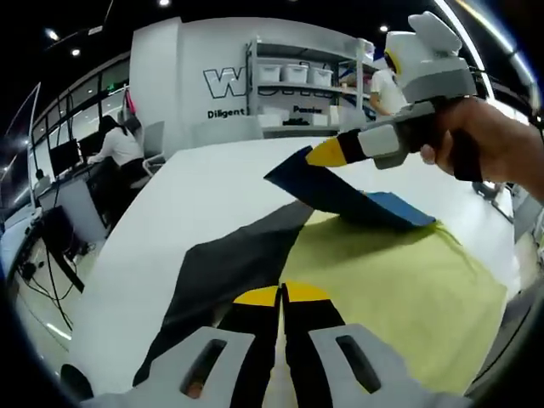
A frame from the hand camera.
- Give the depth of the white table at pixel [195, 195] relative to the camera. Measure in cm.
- 39.1 cm
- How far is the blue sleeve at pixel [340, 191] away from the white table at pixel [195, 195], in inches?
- 12.6 in
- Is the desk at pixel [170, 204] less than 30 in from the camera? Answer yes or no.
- Yes
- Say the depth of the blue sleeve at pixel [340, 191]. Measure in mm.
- 211 mm
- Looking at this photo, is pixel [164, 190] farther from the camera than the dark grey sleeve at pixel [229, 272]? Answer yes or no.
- Yes
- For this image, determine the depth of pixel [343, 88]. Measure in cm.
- 215.8 cm
